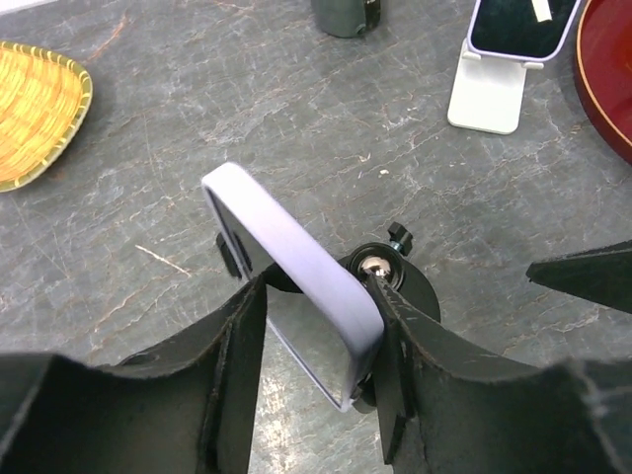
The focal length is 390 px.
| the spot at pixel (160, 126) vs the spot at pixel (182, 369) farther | the spot at pixel (160, 126) |
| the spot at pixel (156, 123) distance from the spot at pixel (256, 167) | 132 mm |
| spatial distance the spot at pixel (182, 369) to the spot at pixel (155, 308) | 326 mm |
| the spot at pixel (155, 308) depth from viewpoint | 361 mm |
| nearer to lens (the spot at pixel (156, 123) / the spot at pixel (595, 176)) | the spot at pixel (595, 176) |
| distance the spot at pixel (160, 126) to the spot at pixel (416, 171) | 279 mm |
